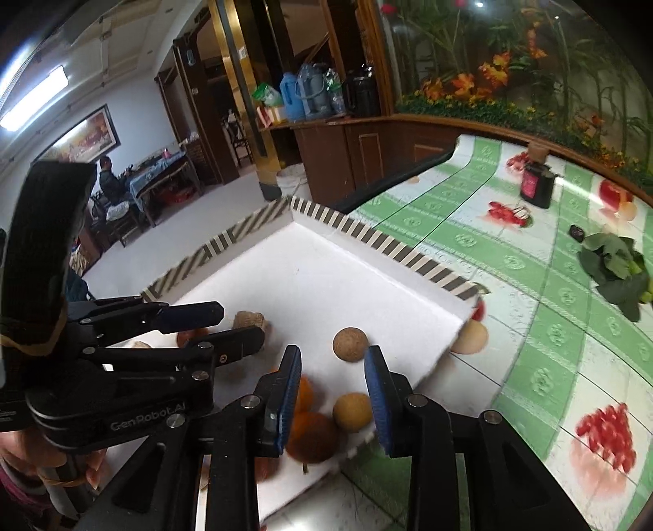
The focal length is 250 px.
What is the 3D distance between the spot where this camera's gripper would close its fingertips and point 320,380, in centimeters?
4.0

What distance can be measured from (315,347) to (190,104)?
12.509 ft

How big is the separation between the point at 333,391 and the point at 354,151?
136.0 cm

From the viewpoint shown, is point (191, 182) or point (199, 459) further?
point (191, 182)

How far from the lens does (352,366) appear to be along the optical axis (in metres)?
0.164

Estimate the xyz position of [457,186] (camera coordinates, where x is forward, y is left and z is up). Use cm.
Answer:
(33.3, -20.1, 16.4)

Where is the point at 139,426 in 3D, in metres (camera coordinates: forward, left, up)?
(0.060, 0.066, -0.048)

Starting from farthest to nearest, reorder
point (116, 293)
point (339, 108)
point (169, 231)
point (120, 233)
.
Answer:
1. point (120, 233)
2. point (169, 231)
3. point (116, 293)
4. point (339, 108)

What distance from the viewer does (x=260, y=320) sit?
18.7cm

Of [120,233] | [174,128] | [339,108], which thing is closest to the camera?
[339,108]

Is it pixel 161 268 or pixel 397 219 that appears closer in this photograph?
pixel 397 219

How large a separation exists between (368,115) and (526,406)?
1.385 m

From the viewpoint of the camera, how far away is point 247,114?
1635mm

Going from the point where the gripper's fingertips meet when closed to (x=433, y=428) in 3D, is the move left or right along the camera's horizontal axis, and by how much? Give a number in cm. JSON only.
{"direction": "right", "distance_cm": 3.0}

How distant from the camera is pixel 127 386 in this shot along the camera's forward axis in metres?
0.066

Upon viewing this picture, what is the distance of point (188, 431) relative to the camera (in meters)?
0.061

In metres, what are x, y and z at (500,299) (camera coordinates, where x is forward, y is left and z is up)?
(0.179, -0.146, -0.008)

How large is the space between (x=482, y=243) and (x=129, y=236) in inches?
171.42

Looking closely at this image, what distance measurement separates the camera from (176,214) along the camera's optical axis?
9.543 ft

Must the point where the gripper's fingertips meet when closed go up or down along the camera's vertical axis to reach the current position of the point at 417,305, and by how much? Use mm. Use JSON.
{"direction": "up", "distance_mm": 25}

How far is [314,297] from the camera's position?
0.212m

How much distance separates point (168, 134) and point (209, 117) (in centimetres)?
144.3

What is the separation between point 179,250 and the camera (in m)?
2.085

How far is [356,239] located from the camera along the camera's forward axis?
0.223 meters

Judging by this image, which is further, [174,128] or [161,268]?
[174,128]

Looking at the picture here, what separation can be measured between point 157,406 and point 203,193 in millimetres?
3913

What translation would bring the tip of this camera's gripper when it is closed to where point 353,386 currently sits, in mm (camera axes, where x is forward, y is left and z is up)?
(25, -15, -25)
